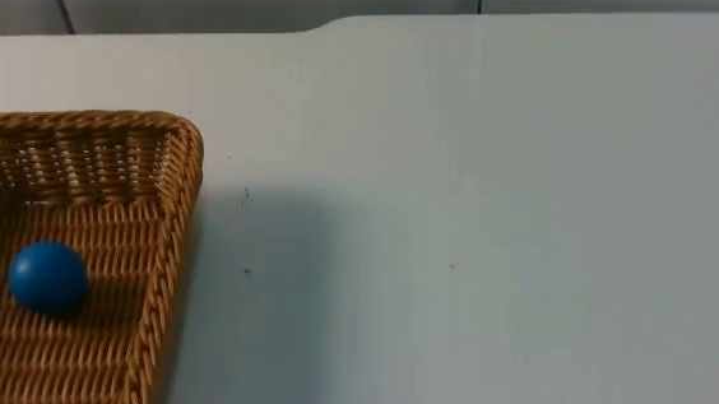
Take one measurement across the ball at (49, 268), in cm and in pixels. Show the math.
True size ≈ 4.7 cm
Opposite edges: (49, 242), (49, 317)
Size in the image = 317 - 242 = 75 px
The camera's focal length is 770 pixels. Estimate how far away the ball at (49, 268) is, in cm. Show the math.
Distance = focal length · true size / size in the image = 770 · 4.7 / 75 = 48.3 cm
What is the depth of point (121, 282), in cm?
51.0
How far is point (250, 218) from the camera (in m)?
0.562
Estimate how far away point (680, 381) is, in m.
0.463
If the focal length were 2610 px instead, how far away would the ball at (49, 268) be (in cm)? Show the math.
Distance = focal length · true size / size in the image = 2610 · 4.7 / 75 = 163.6 cm
